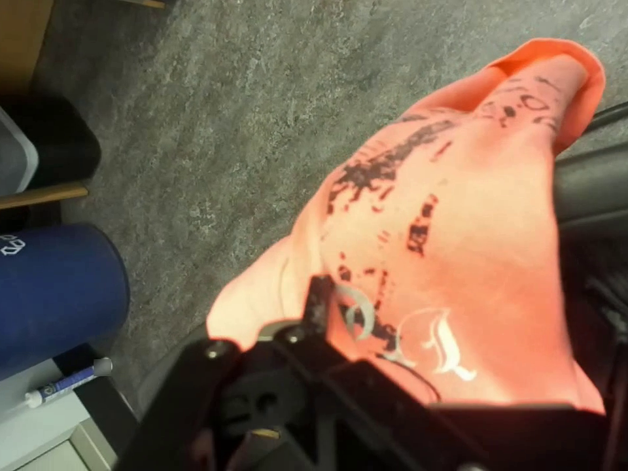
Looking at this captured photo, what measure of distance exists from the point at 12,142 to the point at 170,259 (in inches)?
26.20

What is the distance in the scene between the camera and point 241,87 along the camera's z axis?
1.440 m

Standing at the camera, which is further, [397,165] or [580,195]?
[397,165]

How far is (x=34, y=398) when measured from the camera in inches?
78.97

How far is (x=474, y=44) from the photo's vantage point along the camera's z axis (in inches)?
39.74

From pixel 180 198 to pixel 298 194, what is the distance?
0.527m

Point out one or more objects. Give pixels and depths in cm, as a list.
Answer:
- sweatshirt [484,261]: 12.8 cm

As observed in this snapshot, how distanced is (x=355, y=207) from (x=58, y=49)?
2.135 metres

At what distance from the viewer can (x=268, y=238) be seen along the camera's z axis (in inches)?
58.31

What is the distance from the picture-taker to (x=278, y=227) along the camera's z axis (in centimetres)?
144.8

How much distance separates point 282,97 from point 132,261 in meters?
0.988

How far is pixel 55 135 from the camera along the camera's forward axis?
72.33 inches

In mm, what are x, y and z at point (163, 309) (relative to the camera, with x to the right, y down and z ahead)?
(-573, 284, 1883)

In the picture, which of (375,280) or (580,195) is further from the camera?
(375,280)

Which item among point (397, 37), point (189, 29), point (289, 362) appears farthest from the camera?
point (189, 29)

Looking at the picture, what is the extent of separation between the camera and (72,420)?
6.855 ft

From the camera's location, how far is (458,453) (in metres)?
0.072

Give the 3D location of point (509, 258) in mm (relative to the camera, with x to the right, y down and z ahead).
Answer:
(52, 6, 124)
